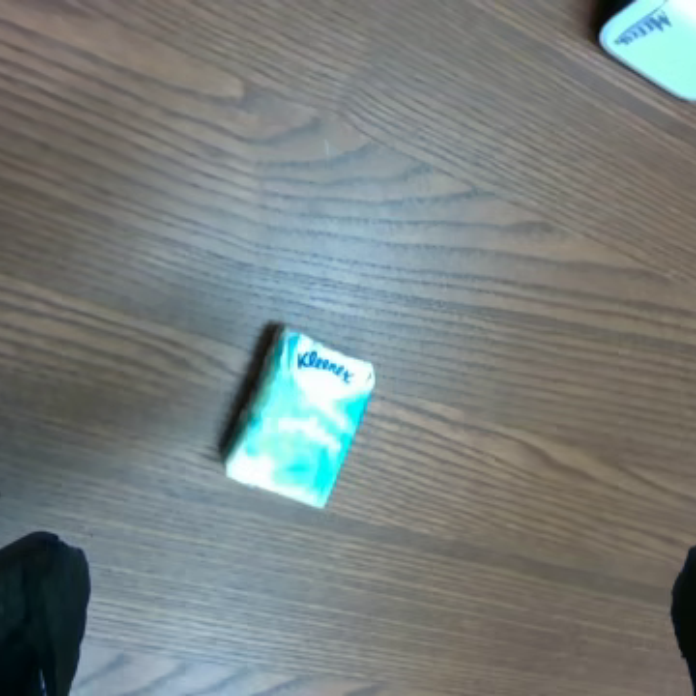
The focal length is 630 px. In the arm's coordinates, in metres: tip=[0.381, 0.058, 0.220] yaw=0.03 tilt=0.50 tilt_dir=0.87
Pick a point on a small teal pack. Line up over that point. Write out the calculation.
Small teal pack: pixel (314, 389)
Spot straight below the gripper: (213, 374)
Gap right in the image: about 0.044 m
Gap up in the image: about -0.004 m
Image right, in the arm's axes = (cos(yaw), sin(yaw)) = (cos(0.03), sin(0.03)) = (1.000, 0.030)
Image up, in the arm's axes = (-sin(yaw), cos(yaw)) = (-0.030, 1.000)
Move = gap right * image right + gap up * image up = 0.044 * (1.000, 0.030) + (-0.004) * (-0.030, 1.000) = (0.044, -0.003) m
Target = tip + move = (0.381, 0.058) + (0.044, -0.003) = (0.425, 0.055) m
Distance to move = sqrt(0.044^2 + (-0.003)^2) = 0.044 m
Already lined up (within 0.02 m)? 0.044 >= 0.02, so no
